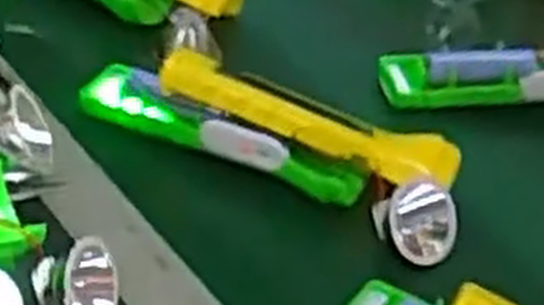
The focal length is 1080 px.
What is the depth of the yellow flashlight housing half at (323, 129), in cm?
58.2
